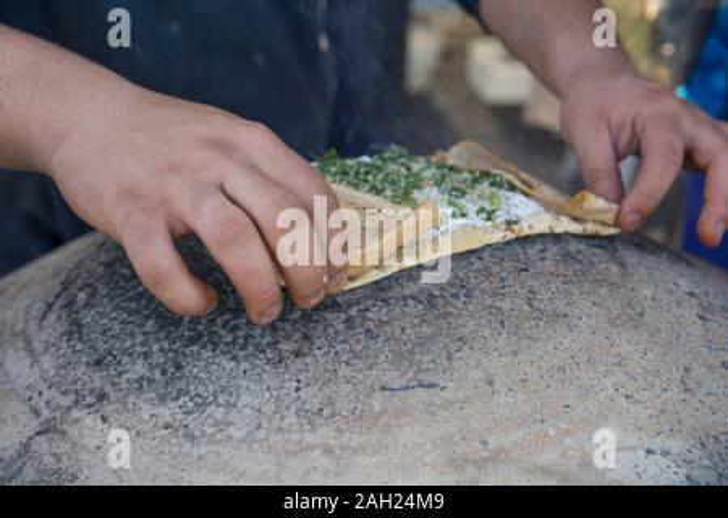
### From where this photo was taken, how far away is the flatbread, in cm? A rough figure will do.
79

